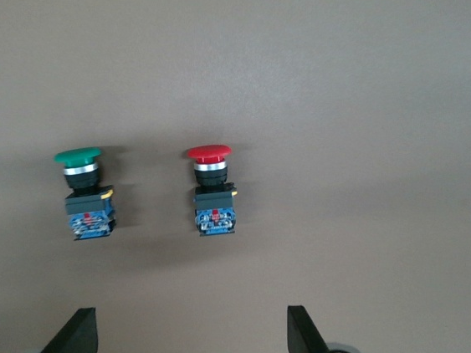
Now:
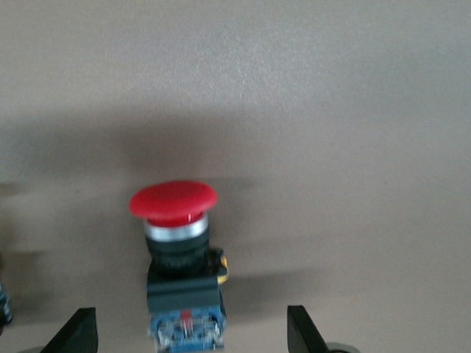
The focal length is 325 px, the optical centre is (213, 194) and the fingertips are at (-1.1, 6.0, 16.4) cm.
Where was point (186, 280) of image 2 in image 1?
[215, 193]
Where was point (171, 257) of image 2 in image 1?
[207, 180]
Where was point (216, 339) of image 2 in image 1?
[231, 226]
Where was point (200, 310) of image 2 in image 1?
[222, 209]
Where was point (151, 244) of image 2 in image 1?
[197, 173]
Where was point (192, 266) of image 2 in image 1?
[219, 186]
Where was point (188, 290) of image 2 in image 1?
[216, 198]
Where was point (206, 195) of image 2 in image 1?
[226, 149]
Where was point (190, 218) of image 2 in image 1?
[219, 158]
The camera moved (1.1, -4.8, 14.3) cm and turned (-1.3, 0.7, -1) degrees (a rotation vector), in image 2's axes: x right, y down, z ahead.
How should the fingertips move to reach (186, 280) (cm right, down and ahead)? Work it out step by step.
Same point in image 1: (215, 193)
Lens distortion: small
Without the rotation = (215, 193) rotated by (1.3, -0.7, 1) degrees = (211, 186)
Parallax in y = 186 - 280 = -94 px
Pixels from centre = 186 - 194 = -8 px
Depth = (focal length * move down - pixels from centre * move ahead) / parallax = (325 * (-4.8) - (-8) * 14.3) / (-94) = (-1560 - (-114.4)) / (-94) = -1445.6 / (-94) = 15.4 cm
Right of the camera = (x - centre x) * depth / focal length = (186 - 213) * 15.4 / 325 = -1.3 cm
Down from the camera = (y - centre y) * depth / focal length = (280 - 194) * 15.4 / 325 = 4.1 cm
Offset = (right, down, depth) - fingertips = (-1.3, 4.1, 15.4) - (-1.1, 6.0, 16.4) = (-0.2, -1.9, -1.0) cm
Between the fingers? no
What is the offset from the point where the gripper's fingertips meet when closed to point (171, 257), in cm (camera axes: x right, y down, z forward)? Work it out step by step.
Same point in image 1: (207, 180)
Lens distortion: small
Without the rotation = (207, 180) rotated by (1.3, -0.7, 1) degrees = (203, 172)
Parallax in y = 172 - 257 = -85 px
Pixels from centre = 172 - 194 = -22 px
Depth = (focal length * move down - pixels from centre * move ahead) / parallax = (325 * (-4.8) - (-22) * 14.3) / (-85) = (-1560 - (-314.6)) / (-85) = -1245.4 / (-85) = 14.7 cm
Right of the camera = (x - centre x) * depth / focal length = (171 - 213) * 14.7 / 325 = -1.9 cm
Down from the camera = (y - centre y) * depth / focal length = (257 - 194) * 14.7 / 325 = 2.8 cm
Offset = (right, down, depth) - fingertips = (-1.9, 2.8, 14.7) - (-1.1, 6.0, 16.4) = (-0.8, -3.2, -1.7) cm
Between the fingers? no
